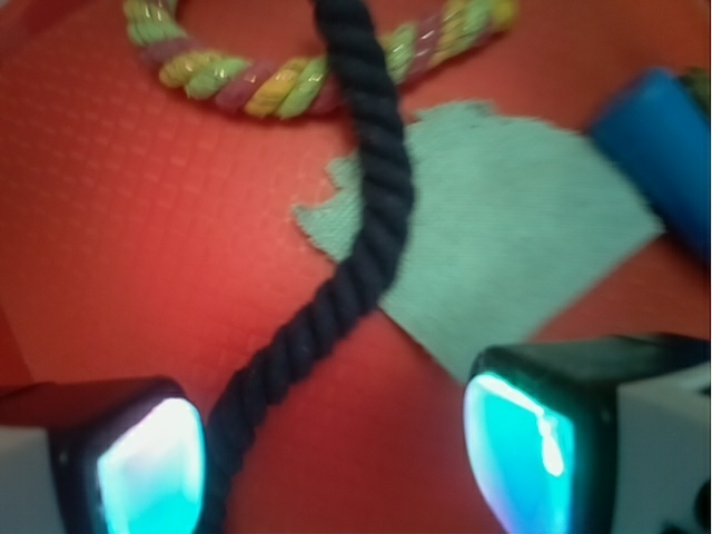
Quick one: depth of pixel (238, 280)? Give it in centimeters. 12.6
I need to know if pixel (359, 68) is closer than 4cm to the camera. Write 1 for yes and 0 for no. 0
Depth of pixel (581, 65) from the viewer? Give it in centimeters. 12.6
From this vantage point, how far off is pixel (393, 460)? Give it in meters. 0.125
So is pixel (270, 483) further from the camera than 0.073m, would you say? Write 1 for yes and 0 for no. 1
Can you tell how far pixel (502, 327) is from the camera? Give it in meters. 0.118
